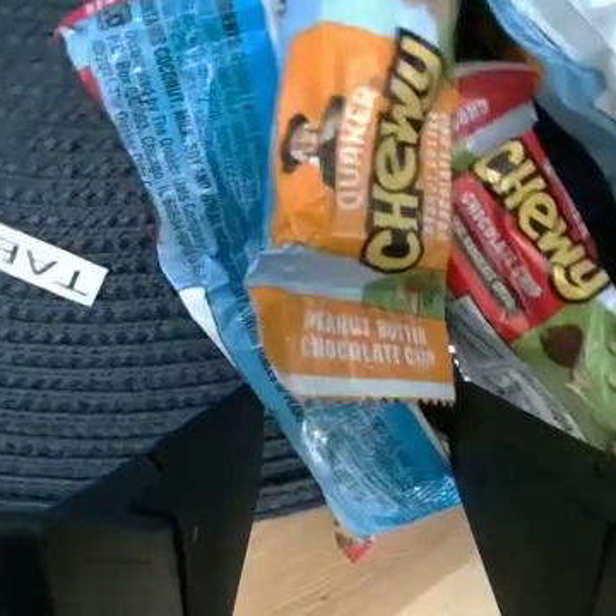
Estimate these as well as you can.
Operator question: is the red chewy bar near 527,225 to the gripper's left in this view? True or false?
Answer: False
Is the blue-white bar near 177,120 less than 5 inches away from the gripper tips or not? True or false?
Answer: True
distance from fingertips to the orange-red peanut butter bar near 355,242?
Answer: 4.2 centimeters
